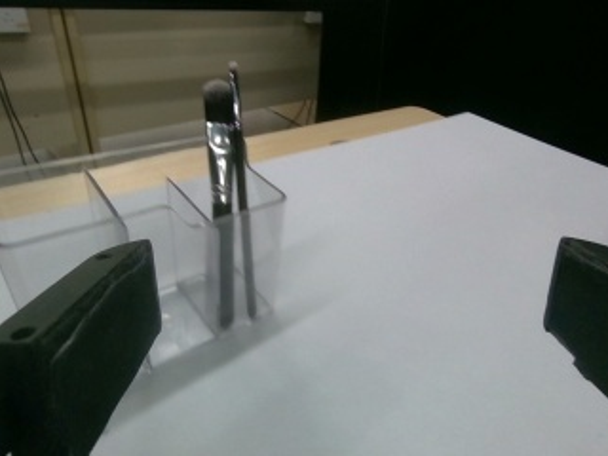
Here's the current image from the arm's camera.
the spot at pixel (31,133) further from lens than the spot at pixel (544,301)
yep
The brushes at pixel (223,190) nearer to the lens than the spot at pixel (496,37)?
yep
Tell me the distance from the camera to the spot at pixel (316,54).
1829 mm
